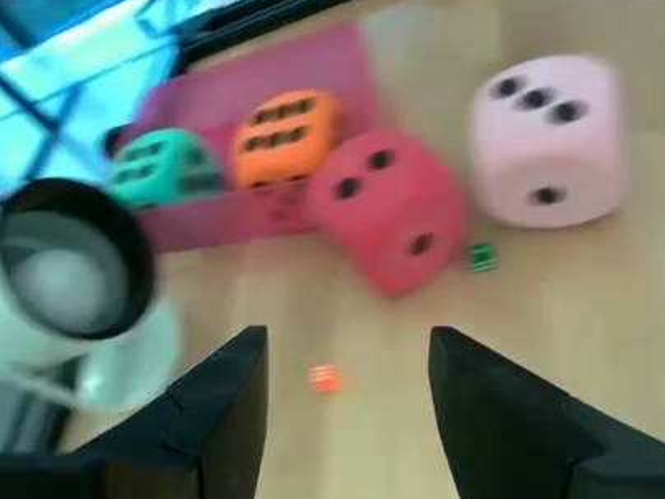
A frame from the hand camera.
Q: Seen from the camera, which is farther off, point 476,430 or point 137,275?
A: point 137,275
Q: How much is the distance from point 137,275 to point 300,242? Use millimetres.
A: 141 millimeters
Q: i need the depth for point 300,242
Use millimetres.
A: 456 millimeters
Q: Point 4,256 nearer to the lens than point 593,435? True or false?
A: false
Q: If you stretched a string from point 593,435 straight to point 366,216, how long would it be? Use millimetres.
A: 271 millimeters
Q: What's the distance to point 366,216 from the camera position? Use millimetres.
A: 333 millimeters
